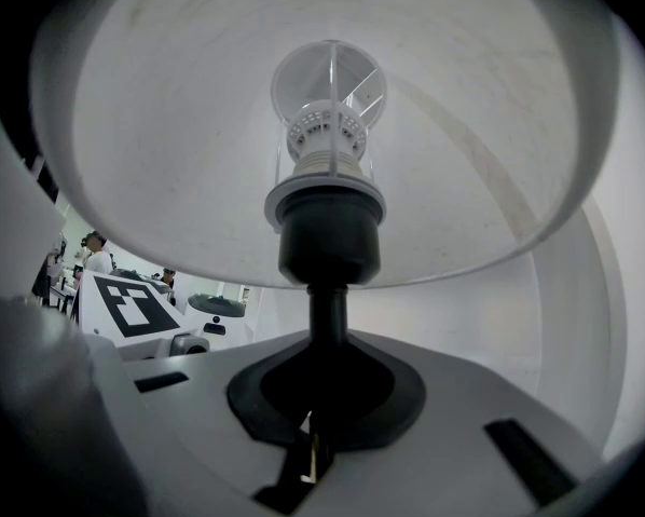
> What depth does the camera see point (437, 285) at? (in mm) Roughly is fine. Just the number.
323
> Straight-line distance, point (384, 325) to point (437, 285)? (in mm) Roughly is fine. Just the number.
173
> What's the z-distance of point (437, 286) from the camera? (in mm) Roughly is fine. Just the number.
323
